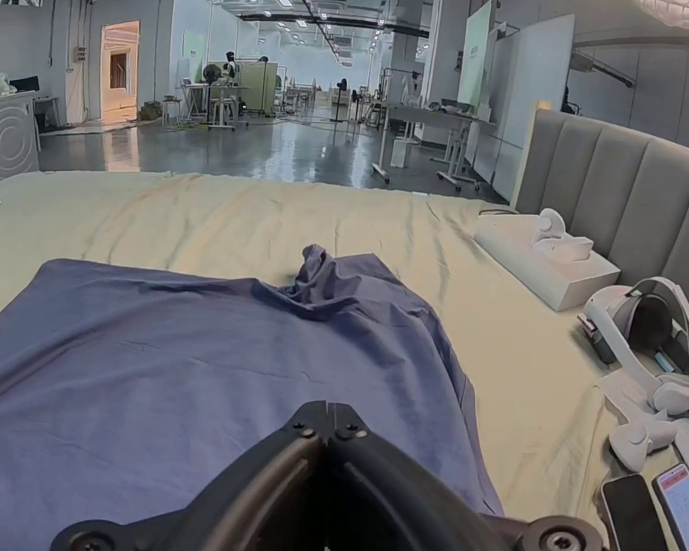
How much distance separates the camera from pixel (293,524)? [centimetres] Approx. 7.1 cm.
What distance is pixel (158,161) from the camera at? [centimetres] Approx. 331.0 cm.
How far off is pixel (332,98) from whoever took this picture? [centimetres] Approx. 617.4 cm.
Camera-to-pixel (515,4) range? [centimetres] Approx. 442.4 cm.
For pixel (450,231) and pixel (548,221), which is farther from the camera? Pixel (450,231).
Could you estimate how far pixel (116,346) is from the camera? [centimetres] Approx. 33.8 cm.
